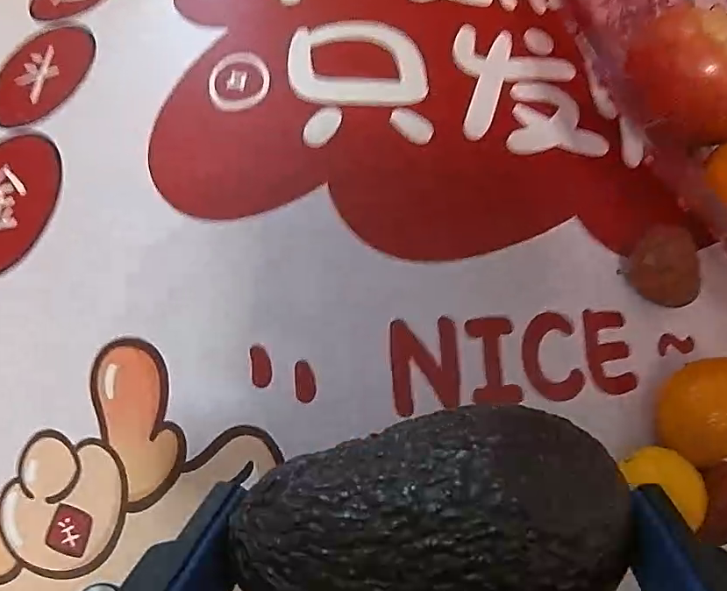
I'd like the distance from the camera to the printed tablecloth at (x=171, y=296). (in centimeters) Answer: 17.2cm
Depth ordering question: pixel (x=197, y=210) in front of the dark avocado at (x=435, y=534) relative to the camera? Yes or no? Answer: no
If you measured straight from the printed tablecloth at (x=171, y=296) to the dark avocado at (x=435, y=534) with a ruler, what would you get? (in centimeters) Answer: 12.5cm
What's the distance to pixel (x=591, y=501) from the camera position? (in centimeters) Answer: 8.4cm
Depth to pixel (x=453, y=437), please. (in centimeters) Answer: 9.0cm
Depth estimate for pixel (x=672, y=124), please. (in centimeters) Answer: 19.3cm
